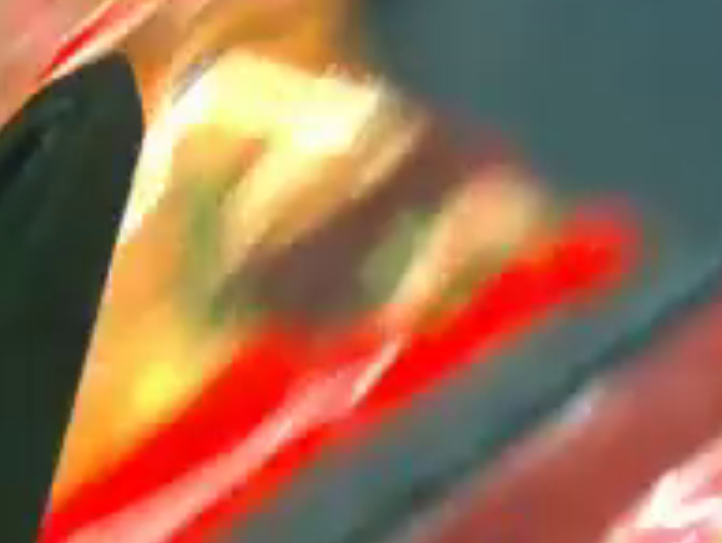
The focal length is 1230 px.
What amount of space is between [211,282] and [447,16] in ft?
0.417

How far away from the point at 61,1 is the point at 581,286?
0.140 m

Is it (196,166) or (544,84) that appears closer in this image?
(196,166)

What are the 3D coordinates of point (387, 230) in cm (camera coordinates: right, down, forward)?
(0.7, -0.9, 28.5)

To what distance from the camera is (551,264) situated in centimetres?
30.4

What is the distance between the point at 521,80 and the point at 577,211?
0.157 ft

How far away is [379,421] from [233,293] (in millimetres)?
52

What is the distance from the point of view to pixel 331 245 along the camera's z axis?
0.284m

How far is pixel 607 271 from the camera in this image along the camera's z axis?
30.8cm

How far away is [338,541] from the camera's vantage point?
0.301 meters

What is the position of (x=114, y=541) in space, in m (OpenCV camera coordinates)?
(-0.056, 0.062, 0.304)

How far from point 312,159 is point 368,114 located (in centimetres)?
1.6

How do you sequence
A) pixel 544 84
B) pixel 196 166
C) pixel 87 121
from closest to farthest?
pixel 87 121 → pixel 196 166 → pixel 544 84

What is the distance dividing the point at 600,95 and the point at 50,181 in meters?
0.249

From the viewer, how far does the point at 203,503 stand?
306 millimetres

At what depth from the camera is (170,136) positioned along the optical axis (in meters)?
0.278

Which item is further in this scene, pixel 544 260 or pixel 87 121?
pixel 544 260

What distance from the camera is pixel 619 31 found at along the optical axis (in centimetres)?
34.2

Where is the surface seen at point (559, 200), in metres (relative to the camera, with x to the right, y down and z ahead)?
(0.053, -0.019, 0.324)

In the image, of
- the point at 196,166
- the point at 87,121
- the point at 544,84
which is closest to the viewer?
the point at 87,121

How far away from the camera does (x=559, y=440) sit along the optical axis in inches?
11.64

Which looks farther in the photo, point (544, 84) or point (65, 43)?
point (544, 84)

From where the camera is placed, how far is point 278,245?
28.3 centimetres
